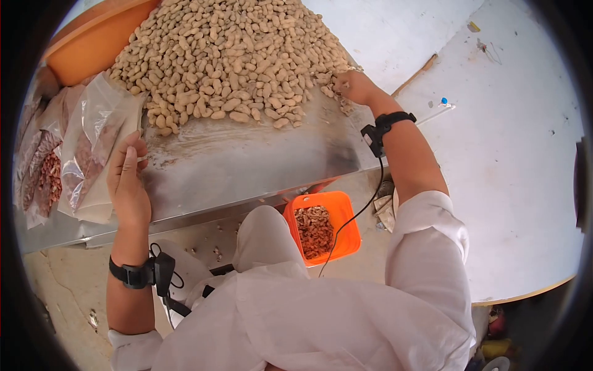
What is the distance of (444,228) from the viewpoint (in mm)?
173

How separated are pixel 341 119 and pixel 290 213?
18.99 inches

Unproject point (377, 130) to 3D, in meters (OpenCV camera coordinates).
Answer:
(0.145, -0.102, 0.323)

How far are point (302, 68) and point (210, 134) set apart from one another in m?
0.272

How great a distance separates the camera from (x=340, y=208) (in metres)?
0.910

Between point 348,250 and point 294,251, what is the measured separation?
1.492 ft

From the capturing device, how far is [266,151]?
320 millimetres

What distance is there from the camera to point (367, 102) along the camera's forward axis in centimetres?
34.1

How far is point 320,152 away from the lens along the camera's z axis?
37.3cm

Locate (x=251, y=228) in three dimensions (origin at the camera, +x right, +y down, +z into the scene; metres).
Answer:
(-0.145, 0.127, 0.540)

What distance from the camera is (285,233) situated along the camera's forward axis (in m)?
0.558

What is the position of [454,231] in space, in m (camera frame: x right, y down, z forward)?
(0.186, 0.055, 0.166)

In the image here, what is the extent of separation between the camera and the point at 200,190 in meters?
0.256

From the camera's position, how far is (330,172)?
361 mm

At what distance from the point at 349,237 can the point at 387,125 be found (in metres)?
0.701

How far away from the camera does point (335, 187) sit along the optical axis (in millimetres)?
1520

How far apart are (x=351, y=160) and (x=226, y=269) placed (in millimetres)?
478
